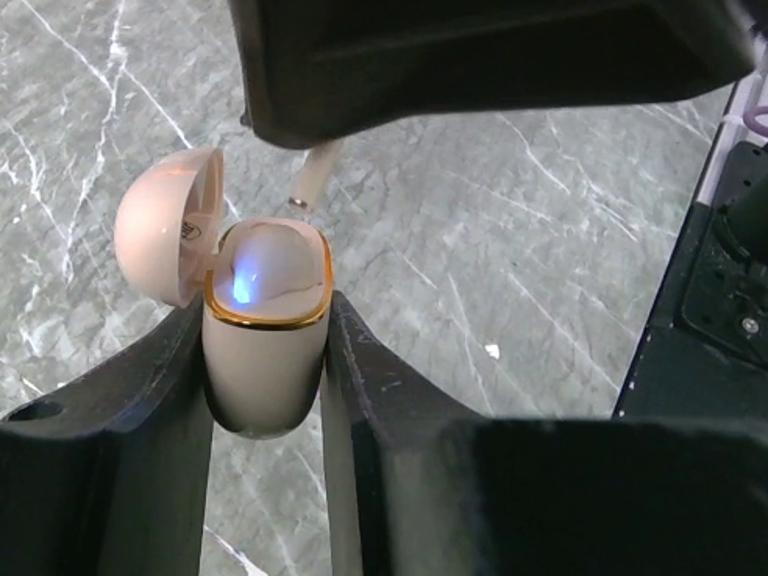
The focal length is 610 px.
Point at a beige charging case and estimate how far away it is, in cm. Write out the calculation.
Position in the image: (263, 345)
Edge pixels: (162, 159), (313, 396)
Span in the image = √((313 - 162)² + (396 - 159)²) = 281 px
Physical span ≈ 4.9 cm
Depth = focal length × physical span / span in the image = 610 × 4.9 / 281 = 10.6 cm
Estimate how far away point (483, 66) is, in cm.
9.0
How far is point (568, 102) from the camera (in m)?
0.084
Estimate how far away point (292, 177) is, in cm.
42.7
